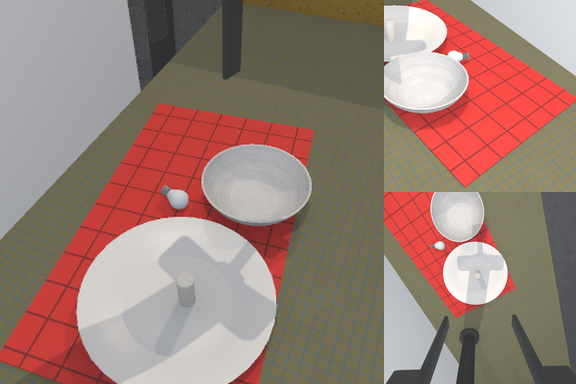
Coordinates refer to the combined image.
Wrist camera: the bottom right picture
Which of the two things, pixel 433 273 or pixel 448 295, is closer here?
pixel 433 273

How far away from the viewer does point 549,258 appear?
1.355 feet

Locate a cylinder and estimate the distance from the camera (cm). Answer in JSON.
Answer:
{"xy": [477, 274], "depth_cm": 37.4}

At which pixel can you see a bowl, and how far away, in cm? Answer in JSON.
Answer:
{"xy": [457, 214], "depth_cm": 35.4}

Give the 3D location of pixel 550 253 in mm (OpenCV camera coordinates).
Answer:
(252, -123, 407)

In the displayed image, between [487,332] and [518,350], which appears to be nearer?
[487,332]

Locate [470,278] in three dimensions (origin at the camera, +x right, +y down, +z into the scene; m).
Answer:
(-0.035, -0.037, 0.427)

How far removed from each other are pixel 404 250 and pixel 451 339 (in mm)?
422

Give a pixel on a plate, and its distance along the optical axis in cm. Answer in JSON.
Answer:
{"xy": [466, 269], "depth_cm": 41.5}

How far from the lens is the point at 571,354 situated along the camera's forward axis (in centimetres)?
181.2

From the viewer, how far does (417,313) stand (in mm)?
897

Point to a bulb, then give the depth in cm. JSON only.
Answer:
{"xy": [438, 245], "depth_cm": 36.3}

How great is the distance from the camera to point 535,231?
380 mm

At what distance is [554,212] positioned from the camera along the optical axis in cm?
111.2

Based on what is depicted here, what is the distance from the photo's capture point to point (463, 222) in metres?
0.362

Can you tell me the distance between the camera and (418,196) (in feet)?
1.115

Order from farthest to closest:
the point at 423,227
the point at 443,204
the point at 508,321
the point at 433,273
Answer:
the point at 508,321, the point at 433,273, the point at 423,227, the point at 443,204

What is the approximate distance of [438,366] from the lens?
2.969ft

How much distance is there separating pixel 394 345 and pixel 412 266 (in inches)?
20.14

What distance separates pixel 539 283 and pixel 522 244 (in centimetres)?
17.0

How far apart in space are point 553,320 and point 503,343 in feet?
0.835
